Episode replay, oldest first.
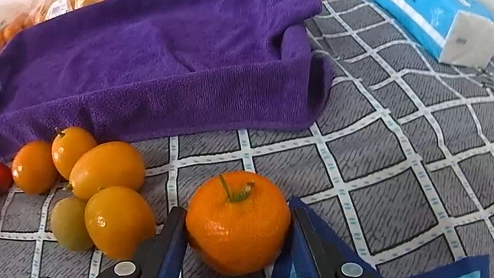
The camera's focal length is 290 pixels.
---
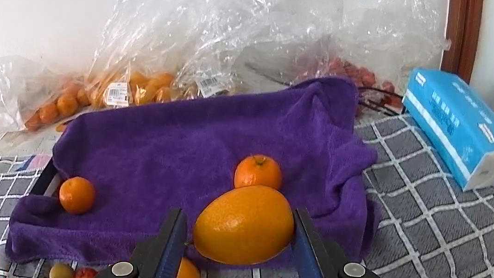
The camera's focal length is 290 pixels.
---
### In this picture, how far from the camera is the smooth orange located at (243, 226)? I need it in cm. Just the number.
10.2

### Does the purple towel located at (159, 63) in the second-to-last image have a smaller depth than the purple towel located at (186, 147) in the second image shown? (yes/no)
yes

